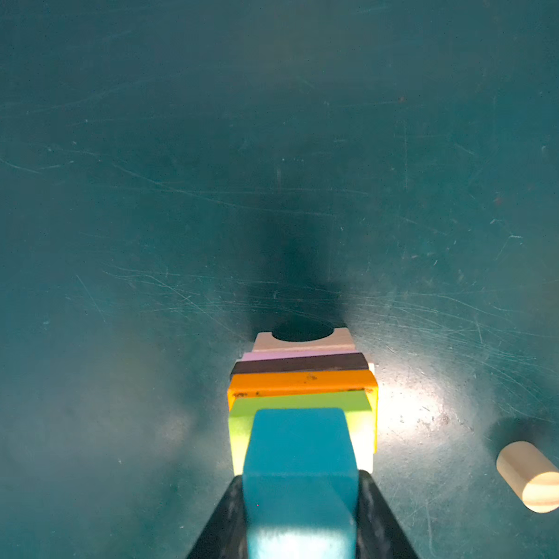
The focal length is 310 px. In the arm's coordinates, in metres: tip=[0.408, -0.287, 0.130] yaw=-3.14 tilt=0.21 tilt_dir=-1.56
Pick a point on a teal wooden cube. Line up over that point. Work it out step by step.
Teal wooden cube: at (300, 451)
Going straight down, the gripper lands at: (294, 488)
Offset right in the image ~ 0.002 m
Offset up in the image ~ 0.014 m
Image right, in the arm's axes = (cos(yaw), sin(yaw)) = (cos(-3.14), sin(-3.14)) = (-1.000, -0.002)
Image up, in the arm's axes = (-sin(yaw), cos(yaw)) = (0.002, -1.000)
Move = offset right * image right + offset up * image up = 0.002 * (-1.000, -0.002) + 0.014 * (0.002, -1.000) = (-0.002, -0.014) m
Target = tip + move = (0.408, -0.287) + (-0.002, -0.014) = (0.406, -0.301) m
Length of the move = sqrt((-0.002)**2 + (-0.014)**2) = 0.014 m
Already lined up (within 0.02 m)? 0.014 < 0.02, so yes
